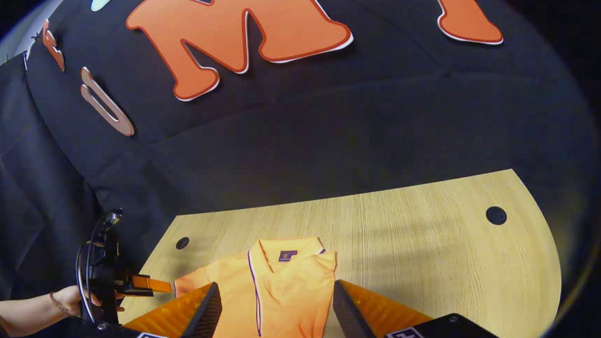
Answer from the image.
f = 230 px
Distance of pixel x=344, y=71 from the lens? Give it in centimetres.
About 33.2 centimetres
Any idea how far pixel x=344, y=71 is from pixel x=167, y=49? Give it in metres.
About 0.329 metres
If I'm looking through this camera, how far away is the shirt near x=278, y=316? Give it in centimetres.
About 29.5 centimetres
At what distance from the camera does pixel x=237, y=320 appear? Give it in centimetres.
About 29.8 centimetres
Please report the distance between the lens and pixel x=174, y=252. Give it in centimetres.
About 53.6 centimetres
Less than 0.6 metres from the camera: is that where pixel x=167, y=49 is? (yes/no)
Yes
